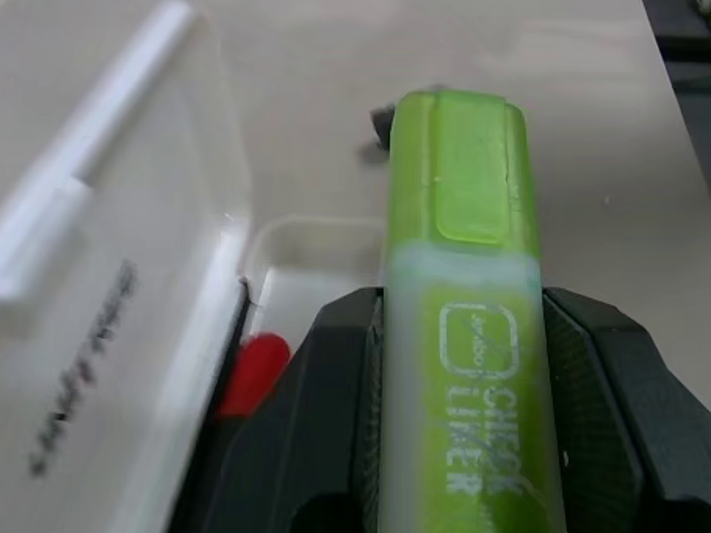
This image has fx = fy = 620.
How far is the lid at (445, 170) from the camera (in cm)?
10.7
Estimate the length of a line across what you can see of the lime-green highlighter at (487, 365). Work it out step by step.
True size ≈ 2.2 cm
Edge pixels: (384, 365), (545, 365)
Apparent size = 545 - 384 = 161 px
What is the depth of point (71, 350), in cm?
12.8
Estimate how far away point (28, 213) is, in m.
0.108
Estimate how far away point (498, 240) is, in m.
0.095
